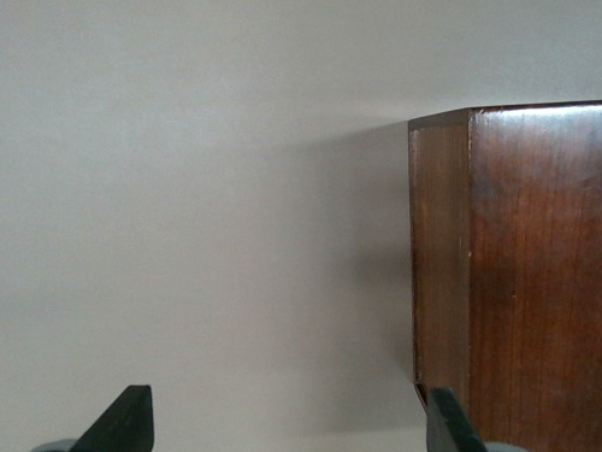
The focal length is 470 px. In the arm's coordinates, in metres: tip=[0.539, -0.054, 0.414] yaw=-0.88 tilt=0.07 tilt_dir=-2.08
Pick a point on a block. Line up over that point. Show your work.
Block: pixel (558, 211)
Spot straight below the gripper: (302, 233)
Error right in the picture ≈ 0.205 m
Error up in the picture ≈ 0.046 m
Picture right, in the arm's axes = (cos(yaw), sin(yaw)) = (cos(-0.88), sin(-0.88)) = (0.637, -0.771)
Picture up, in the arm's axes = (-sin(yaw), cos(yaw)) = (0.771, 0.637)
Move = error right · picture right + error up · picture up = 0.205 · (0.637, -0.771) + 0.046 · (0.771, 0.637) = (0.166, -0.129) m
Goal = tip + move = (0.539, -0.054) + (0.166, -0.129) = (0.705, -0.183) m
Distance to move = √(0.166² + (-0.129)²) = 0.210 m
Lined up before moving (within 0.02 m)? 0.210 ≥ 0.02, so no
